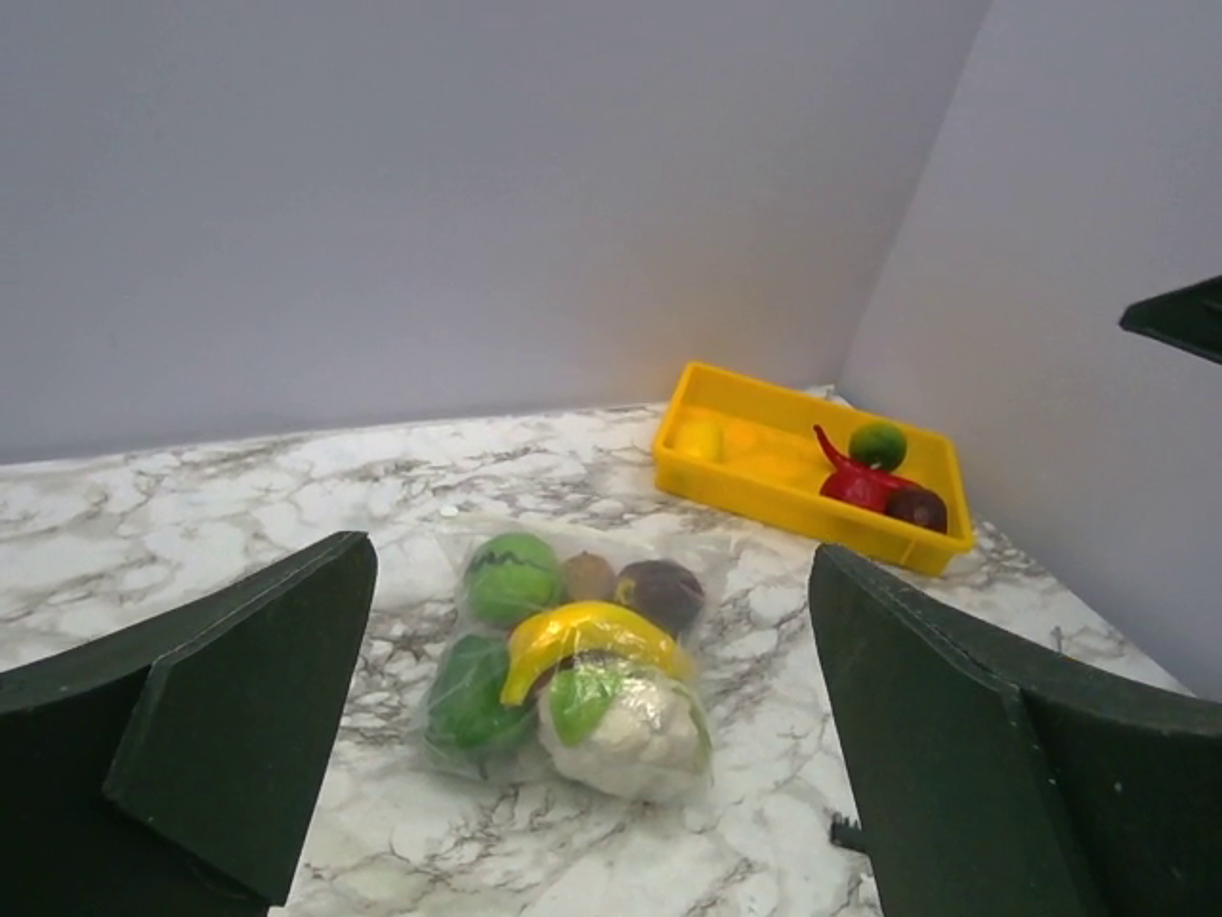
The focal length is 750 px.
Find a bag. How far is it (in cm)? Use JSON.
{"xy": [566, 677], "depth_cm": 52.0}
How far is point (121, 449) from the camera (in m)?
0.774
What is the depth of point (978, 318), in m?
0.990
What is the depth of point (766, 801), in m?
0.587
